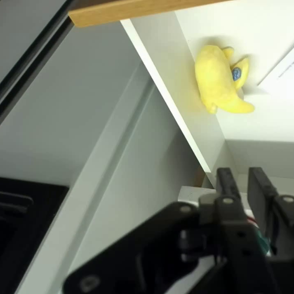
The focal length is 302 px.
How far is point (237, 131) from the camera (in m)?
0.537
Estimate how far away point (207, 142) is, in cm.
46.9
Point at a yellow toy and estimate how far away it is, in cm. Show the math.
Pixel: (216, 80)
Edge pixels: (219, 48), (227, 111)
Span in the image = sqrt((227 - 219)**2 + (111 - 48)**2) = 64 px
Physical span ~ 8.9 cm
Distance from the camera = focal length * physical span / span in the image = 302 * 8.9 / 64 = 42.0 cm
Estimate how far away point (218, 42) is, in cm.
39.8
